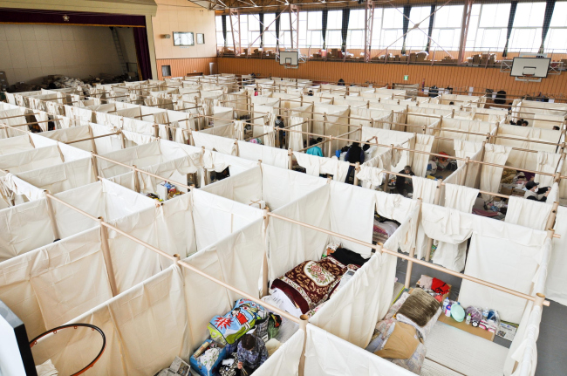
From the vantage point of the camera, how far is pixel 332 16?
27188 mm

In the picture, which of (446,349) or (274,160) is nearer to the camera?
(446,349)

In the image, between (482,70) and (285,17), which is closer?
(482,70)

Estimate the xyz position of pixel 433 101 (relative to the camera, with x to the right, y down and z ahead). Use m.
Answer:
(6.82, -3.91, 16.41)

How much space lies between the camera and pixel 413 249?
6.10m

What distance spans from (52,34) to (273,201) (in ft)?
82.4

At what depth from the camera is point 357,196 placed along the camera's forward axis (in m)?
6.88

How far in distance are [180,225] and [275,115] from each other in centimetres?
768

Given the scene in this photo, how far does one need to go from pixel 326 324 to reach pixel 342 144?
10.5 m

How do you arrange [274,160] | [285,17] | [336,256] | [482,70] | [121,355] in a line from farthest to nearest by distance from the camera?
1. [285,17]
2. [482,70]
3. [274,160]
4. [336,256]
5. [121,355]

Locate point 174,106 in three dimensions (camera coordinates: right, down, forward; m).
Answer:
(-5.03, -3.73, 16.64)

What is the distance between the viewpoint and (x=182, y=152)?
9055 mm

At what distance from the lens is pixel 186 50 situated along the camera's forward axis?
30.2 metres

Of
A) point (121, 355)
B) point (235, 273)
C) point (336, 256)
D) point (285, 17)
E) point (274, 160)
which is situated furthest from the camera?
point (285, 17)

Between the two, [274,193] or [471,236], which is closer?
[471,236]

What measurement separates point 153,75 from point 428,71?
1954 centimetres

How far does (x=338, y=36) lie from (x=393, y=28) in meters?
4.27

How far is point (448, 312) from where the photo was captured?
6199mm

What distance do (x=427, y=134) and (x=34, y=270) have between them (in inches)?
407

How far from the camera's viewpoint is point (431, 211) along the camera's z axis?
629 cm

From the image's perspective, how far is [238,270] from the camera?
553cm

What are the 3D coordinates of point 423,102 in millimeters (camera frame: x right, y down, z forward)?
(6120, -3737, 15820)

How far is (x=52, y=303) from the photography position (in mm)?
4984
